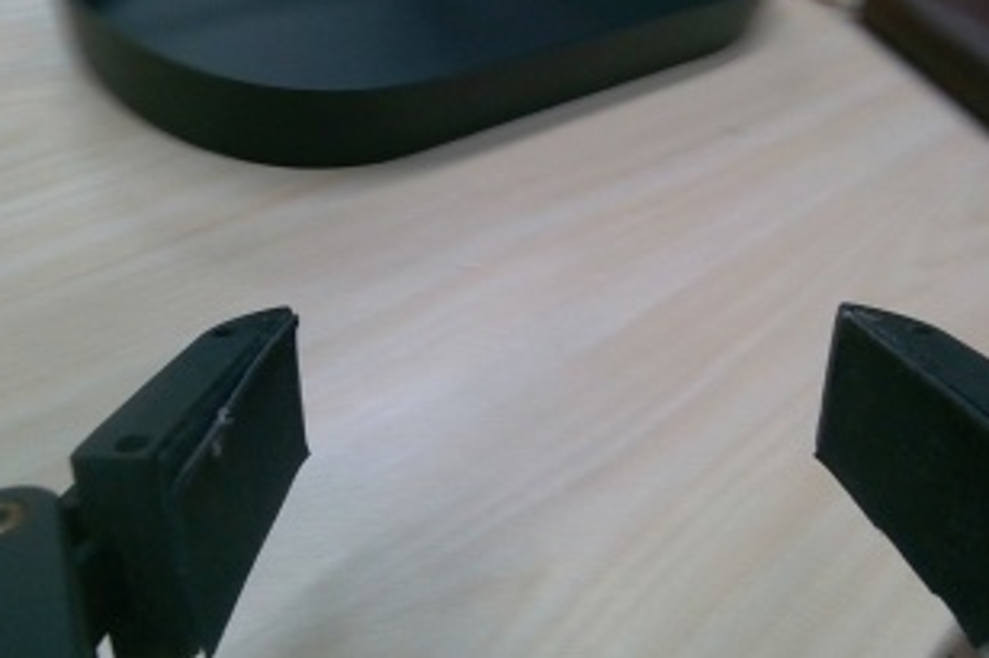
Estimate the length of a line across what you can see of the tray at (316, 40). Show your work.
Actual size: about 23.5 cm
Edge pixels: (78, 41), (733, 41)
Size in the image = 733 - 78 = 655 px
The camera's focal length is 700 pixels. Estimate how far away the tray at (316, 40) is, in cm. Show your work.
Depth = focal length * actual size / size in the image = 700 * 23.5 / 655 = 25.1 cm
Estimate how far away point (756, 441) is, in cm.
18.6
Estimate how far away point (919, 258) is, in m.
0.244
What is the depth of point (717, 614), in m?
0.158
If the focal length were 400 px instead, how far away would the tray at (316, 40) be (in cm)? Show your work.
Depth = focal length * actual size / size in the image = 400 * 23.5 / 655 = 14.4 cm
